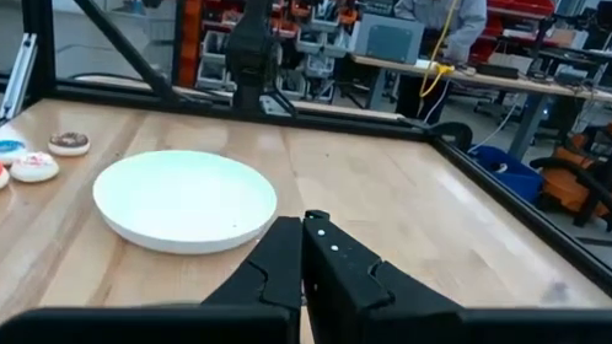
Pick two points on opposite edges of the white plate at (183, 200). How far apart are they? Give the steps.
True span ≈ 18.5 cm
Opposite edges: (96, 202), (275, 202)
Apparent span = 275 − 96 = 179 px
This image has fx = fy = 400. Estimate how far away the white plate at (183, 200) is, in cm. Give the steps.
Depth = focal length × true span / apparent span = 400 × 18.5 / 179 = 41.3 cm
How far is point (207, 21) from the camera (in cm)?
207.7
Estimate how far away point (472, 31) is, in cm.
218.2
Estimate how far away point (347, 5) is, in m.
2.039
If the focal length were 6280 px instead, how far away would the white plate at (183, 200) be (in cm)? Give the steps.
Depth = focal length × true span / apparent span = 6280 × 18.5 / 179 = 649.1 cm
